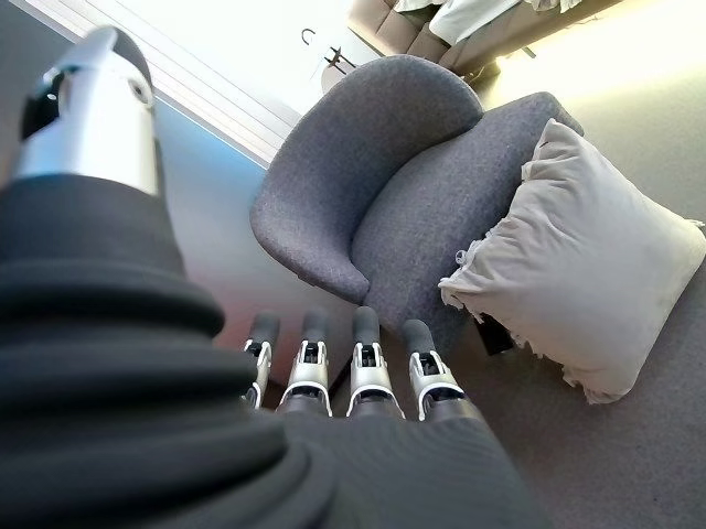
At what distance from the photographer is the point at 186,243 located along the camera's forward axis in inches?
52.00

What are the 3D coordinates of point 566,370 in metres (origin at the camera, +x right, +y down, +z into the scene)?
(0.494, 0.265, 0.724)

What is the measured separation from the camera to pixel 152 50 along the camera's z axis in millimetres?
1784

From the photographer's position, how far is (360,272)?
992 mm

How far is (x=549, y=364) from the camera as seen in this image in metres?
0.791

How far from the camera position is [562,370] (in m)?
0.762

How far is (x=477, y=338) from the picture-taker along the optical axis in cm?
98.8

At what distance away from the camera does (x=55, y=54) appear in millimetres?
1142

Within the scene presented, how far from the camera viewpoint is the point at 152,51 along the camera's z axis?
178.6cm

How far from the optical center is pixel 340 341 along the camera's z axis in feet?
4.874
